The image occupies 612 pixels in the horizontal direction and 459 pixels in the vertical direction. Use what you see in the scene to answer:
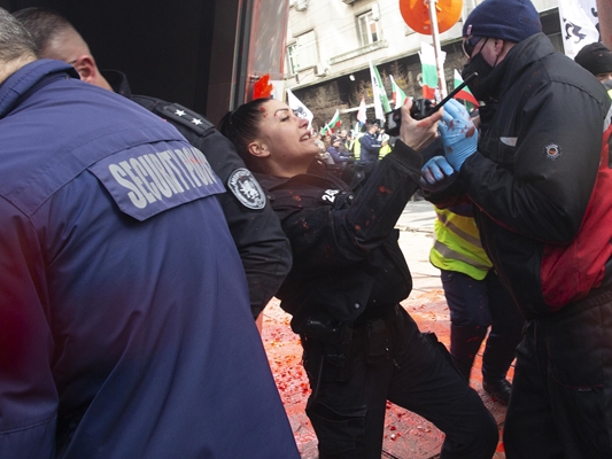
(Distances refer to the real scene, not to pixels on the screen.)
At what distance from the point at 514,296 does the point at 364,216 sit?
52 centimetres

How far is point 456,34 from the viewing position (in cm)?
2376

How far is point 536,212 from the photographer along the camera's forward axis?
6.64 feet

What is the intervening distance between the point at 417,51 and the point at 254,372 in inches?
999

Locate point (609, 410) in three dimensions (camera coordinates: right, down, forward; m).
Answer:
(0.85, 0.51, 2.01)

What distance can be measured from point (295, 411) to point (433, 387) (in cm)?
208

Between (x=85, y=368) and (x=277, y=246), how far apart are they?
34.5 inches

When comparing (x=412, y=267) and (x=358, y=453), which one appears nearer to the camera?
(x=358, y=453)

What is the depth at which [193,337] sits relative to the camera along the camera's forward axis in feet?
4.54

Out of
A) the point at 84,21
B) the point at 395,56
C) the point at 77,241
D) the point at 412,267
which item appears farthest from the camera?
the point at 395,56

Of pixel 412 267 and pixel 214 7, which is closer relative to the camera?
pixel 214 7

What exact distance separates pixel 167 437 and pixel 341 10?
3234cm

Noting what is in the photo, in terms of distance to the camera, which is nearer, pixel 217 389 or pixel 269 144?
pixel 217 389

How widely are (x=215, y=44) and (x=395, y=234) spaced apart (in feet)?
5.47

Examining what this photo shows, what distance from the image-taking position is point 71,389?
1.33 meters

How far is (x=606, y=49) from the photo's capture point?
12.7 ft

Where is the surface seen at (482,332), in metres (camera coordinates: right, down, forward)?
(0.92, 0.53, 3.82)

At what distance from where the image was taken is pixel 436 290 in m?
7.22

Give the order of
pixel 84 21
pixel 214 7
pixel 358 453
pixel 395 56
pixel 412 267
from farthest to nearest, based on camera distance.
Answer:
pixel 395 56 → pixel 412 267 → pixel 84 21 → pixel 214 7 → pixel 358 453

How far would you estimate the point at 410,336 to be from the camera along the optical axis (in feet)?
8.66

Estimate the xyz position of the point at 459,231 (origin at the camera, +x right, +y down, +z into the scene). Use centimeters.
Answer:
(79, 1, 375)

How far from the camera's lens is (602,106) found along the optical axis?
2147mm

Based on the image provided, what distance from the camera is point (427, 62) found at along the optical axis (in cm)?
1171
